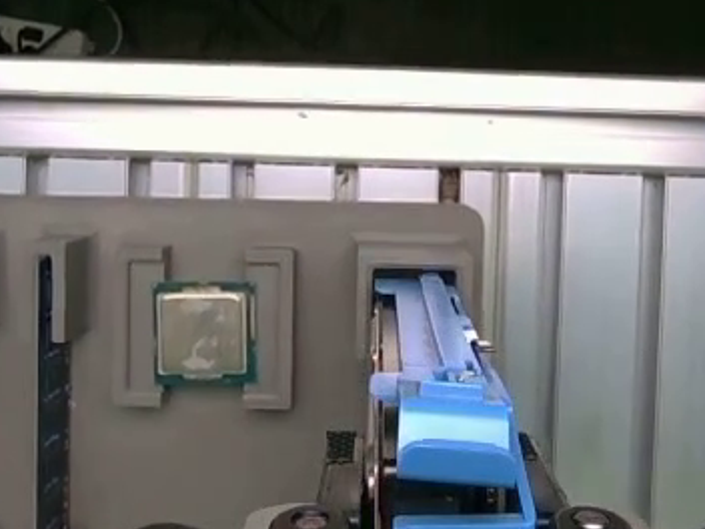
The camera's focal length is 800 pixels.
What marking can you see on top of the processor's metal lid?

Pale, uneven smudges

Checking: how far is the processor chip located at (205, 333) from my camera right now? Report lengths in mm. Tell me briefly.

I'd estimate 285 millimetres.

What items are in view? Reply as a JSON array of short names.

["grey holder", "square processor chip", "dark blue strip-like part", "part with blue plastic bracket", "ribbed metal-looking surface", "black gripper parts"]

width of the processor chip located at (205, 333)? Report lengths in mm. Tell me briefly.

I'd estimate 36 millimetres.

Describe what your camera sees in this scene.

I'm looking down at a grey holder with moulded slots, resting on a pale, ribbed metal-looking surface. A square processor chip sits between two raised grey brackets, a dark blue strip-like part stands in a slot on the left, and a part with a bright blue plastic bracket is on the right. Parts of what looks like my gripper show along the bottom edge, and the area beyond the surface is dark.

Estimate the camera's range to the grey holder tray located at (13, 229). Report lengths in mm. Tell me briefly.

It's roughly 296 millimetres from the lens.

